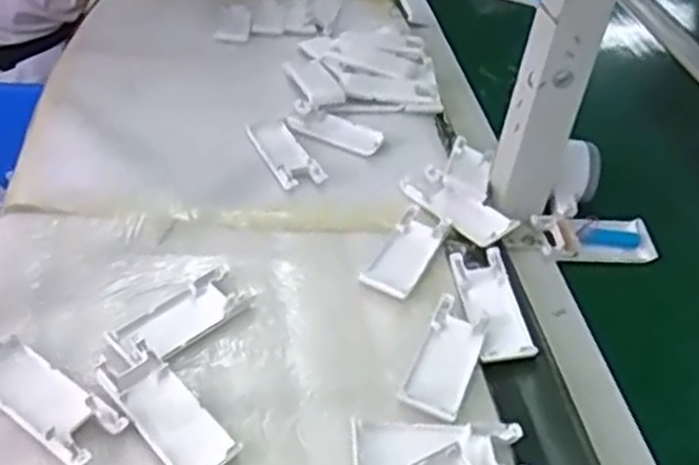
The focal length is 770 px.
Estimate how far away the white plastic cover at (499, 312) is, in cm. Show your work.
Edges: (487, 249), (524, 358)
Actual span ~ 8.6 cm
Span in pixels = sqrt((524 - 487)**2 + (358 - 249)**2) = 115 px
Depth = focal length * actual span / span in pixels = 770 * 8.6 / 115 = 57.6 cm
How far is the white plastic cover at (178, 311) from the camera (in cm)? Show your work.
Edges: (120, 357), (234, 287)
Actual span ~ 9.2 cm
Span in pixels = sqrt((234 - 120)**2 + (357 - 287)**2) = 134 px
Depth = focal length * actual span / span in pixels = 770 * 9.2 / 134 = 52.9 cm
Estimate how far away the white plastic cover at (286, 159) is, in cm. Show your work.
Edges: (268, 121), (317, 185)
Actual span ~ 7.5 cm
Span in pixels = sqrt((317 - 268)**2 + (185 - 121)**2) = 81 px
Depth = focal length * actual span / span in pixels = 770 * 7.5 / 81 = 71.3 cm
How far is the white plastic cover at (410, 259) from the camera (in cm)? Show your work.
Edges: (441, 219), (388, 294)
Actual span ~ 7.3 cm
Span in pixels = sqrt((441 - 388)**2 + (294 - 219)**2) = 92 px
Depth = focal length * actual span / span in pixels = 770 * 7.3 / 92 = 61.1 cm
